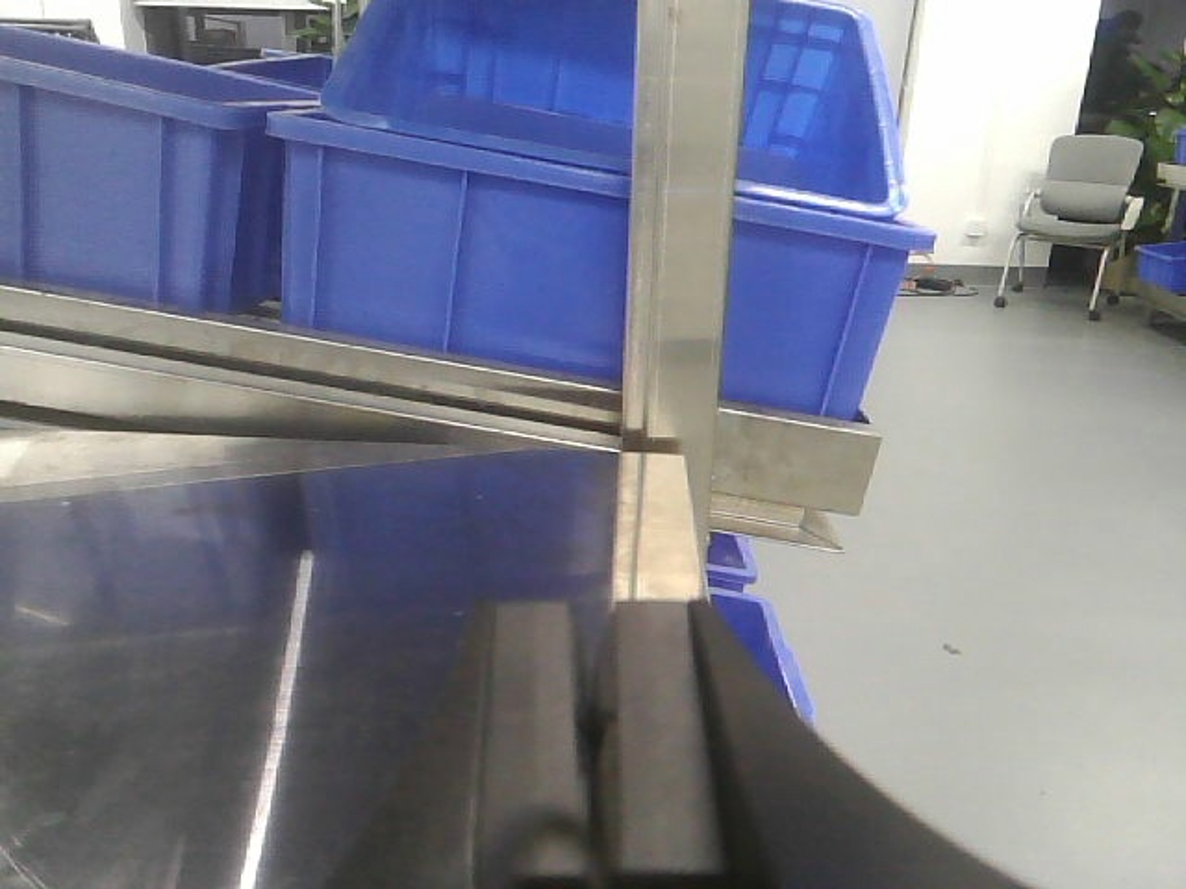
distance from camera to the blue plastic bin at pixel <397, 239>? Maybe 66.0 centimeters.
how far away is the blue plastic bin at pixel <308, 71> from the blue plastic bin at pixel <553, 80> About 54.5 centimeters.
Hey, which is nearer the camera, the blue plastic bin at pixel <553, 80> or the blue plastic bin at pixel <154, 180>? The blue plastic bin at pixel <154, 180> is closest.
